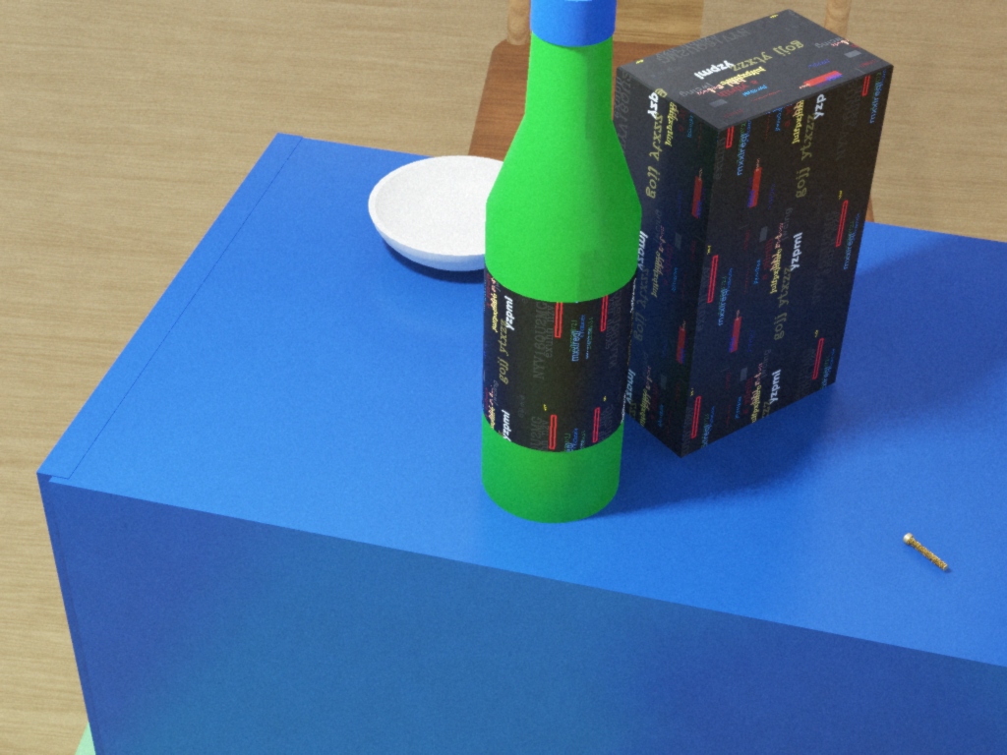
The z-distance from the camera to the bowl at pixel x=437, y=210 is 87cm.
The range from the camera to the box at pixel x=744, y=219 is 67cm.
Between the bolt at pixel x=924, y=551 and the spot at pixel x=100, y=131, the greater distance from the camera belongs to the spot at pixel x=100, y=131.
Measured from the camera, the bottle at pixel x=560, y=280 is 62cm away.
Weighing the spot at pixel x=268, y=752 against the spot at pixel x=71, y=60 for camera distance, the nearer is the spot at pixel x=268, y=752.
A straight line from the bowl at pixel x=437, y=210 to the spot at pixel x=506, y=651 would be 27cm long.
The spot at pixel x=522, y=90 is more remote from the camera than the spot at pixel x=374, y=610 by 122cm.
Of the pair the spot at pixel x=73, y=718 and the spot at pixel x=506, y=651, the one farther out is the spot at pixel x=73, y=718.
